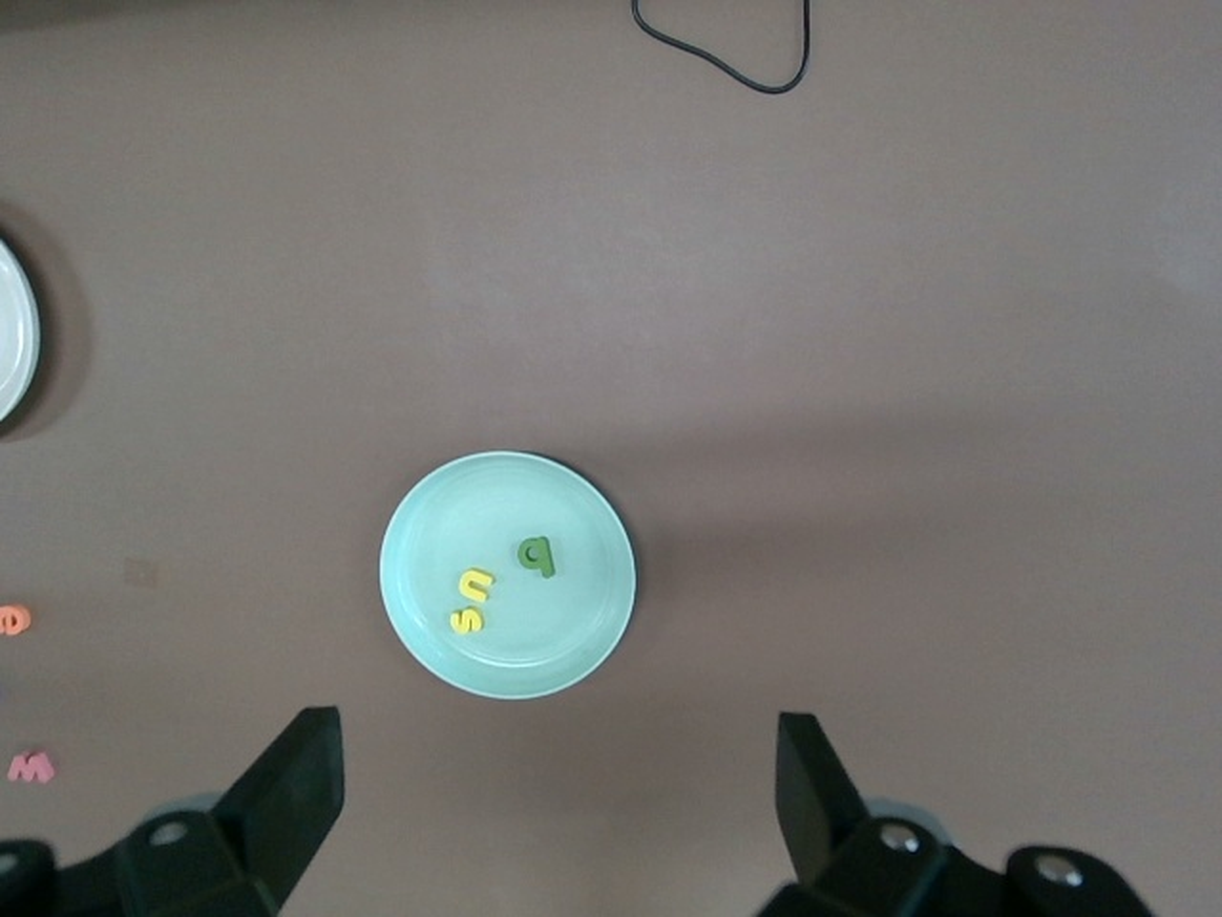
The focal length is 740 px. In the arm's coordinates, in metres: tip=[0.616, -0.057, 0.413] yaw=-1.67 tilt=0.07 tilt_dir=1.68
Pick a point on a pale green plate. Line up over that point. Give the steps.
Pale green plate: pixel (573, 621)
Going straight down, the gripper lands at: (633, 469)
Offset right in the picture ≈ -0.048 m
Offset up in the picture ≈ -0.121 m
Picture right, in the arm's axes = (cos(yaw), sin(yaw)) = (cos(-1.67), sin(-1.67)) = (-0.099, -0.995)
Picture up, in the arm's axes = (-sin(yaw), cos(yaw)) = (0.995, -0.099)
Move = offset right · picture right + offset up · picture up = -0.048 · (-0.099, -0.995) + (-0.121) · (0.995, -0.099) = (-0.116, 0.060) m
Target = tip + move = (0.616, -0.057) + (-0.116, 0.060) = (0.500, 0.003) m
Distance to move = √((-0.116)² + 0.060²) = 0.131 m
Lined up already (within 0.02 m)? 0.131 ≥ 0.02, so no
